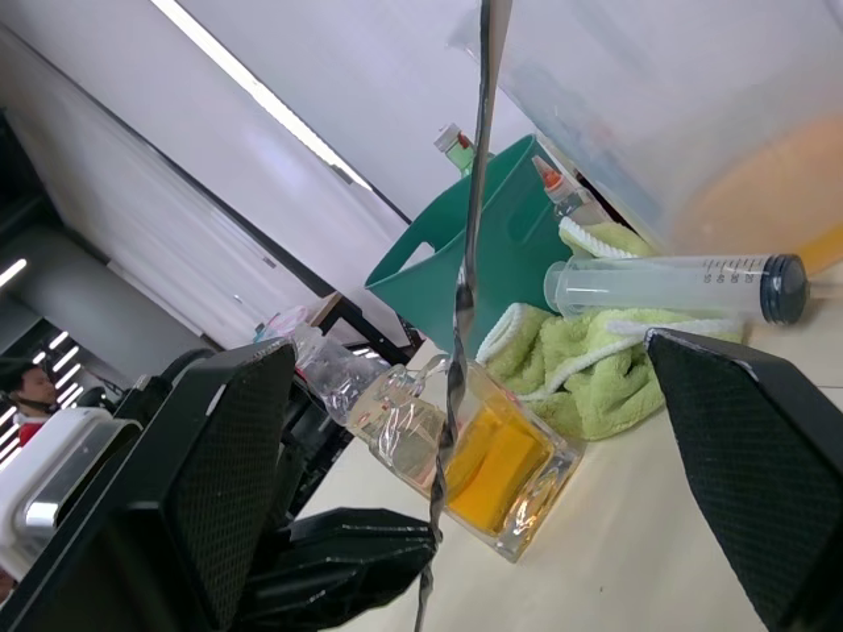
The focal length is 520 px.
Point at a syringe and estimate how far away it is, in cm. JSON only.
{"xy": [751, 286], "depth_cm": 30.2}
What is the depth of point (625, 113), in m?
0.308
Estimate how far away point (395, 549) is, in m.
0.155
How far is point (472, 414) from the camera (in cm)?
34.2
